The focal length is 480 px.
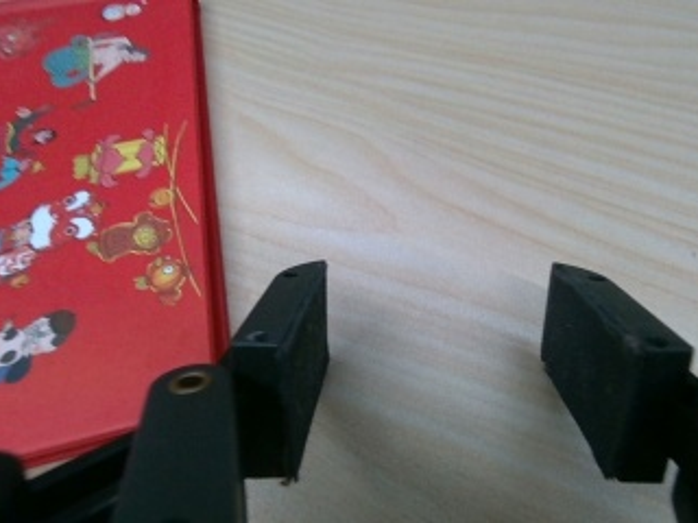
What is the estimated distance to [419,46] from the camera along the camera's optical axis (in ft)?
0.571

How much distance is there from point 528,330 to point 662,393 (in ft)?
0.162

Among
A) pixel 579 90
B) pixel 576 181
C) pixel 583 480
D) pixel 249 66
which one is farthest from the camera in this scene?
pixel 249 66

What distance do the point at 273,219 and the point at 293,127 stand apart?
0.122ft

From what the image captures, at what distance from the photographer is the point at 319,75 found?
16.9cm

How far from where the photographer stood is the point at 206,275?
11.4 centimetres

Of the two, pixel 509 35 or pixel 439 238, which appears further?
pixel 509 35

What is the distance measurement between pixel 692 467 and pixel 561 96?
0.130 meters

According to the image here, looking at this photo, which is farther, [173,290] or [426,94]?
[426,94]

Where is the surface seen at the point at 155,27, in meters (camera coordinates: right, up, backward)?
(-0.068, 0.083, -0.173)

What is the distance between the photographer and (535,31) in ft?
0.573

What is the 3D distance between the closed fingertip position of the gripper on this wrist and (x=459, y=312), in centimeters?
1.1

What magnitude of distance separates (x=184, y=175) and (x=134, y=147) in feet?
0.066

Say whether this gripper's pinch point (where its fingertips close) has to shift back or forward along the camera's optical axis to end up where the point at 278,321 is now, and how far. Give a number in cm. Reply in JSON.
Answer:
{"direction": "back", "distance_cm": 3.9}

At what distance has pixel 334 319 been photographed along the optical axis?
4.62 inches

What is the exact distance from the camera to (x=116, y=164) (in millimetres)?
136

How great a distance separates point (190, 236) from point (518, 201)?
8.8 cm

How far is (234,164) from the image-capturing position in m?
0.149

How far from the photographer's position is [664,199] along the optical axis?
0.419 feet

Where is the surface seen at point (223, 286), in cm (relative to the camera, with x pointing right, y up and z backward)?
(-3.1, -0.6, -12.3)

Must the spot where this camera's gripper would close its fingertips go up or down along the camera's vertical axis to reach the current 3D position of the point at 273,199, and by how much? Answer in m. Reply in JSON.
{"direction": "up", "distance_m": 0.025}

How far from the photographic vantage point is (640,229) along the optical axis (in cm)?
12.3

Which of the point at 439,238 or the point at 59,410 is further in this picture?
the point at 439,238

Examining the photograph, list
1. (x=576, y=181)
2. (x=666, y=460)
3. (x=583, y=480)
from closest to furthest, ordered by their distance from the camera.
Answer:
(x=666, y=460)
(x=583, y=480)
(x=576, y=181)

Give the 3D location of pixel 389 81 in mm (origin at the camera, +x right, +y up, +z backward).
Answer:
(14, 63, -165)

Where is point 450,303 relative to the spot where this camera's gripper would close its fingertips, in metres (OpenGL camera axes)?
(0.007, -0.004, -0.005)

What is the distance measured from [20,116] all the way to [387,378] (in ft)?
0.443
